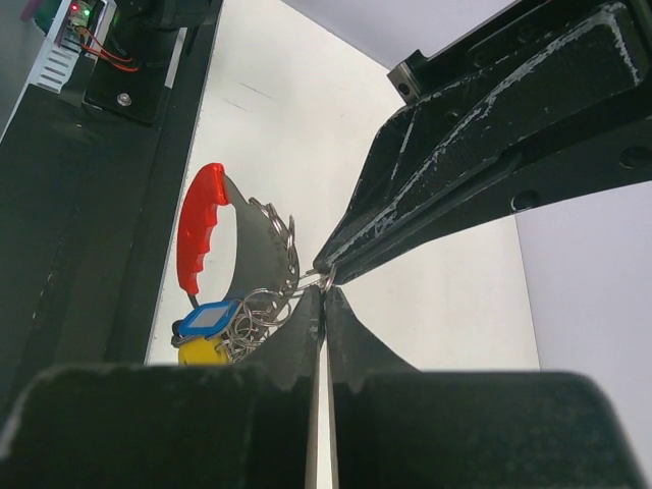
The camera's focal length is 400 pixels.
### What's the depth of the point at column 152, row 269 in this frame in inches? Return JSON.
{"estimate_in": 15.8}

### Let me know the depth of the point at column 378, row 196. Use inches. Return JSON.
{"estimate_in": 6.8}

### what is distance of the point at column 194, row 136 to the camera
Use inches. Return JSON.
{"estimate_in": 18.8}

